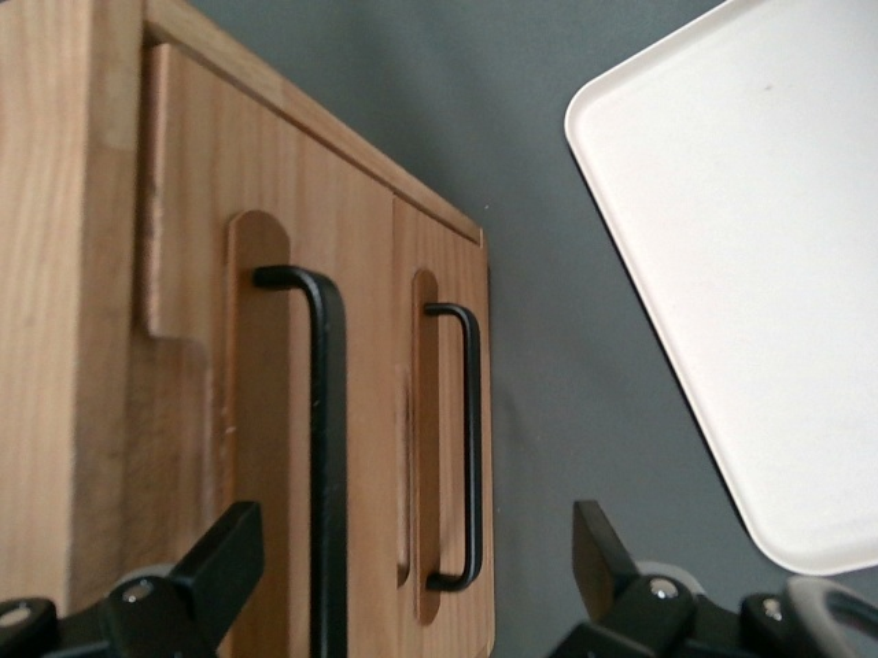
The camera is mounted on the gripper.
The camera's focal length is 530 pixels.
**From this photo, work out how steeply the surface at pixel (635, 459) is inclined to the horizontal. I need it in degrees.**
0 degrees

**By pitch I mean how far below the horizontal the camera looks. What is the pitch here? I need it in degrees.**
66 degrees

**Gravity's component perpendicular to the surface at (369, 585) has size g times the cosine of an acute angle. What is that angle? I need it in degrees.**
90 degrees

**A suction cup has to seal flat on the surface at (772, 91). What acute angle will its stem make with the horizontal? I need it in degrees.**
89 degrees

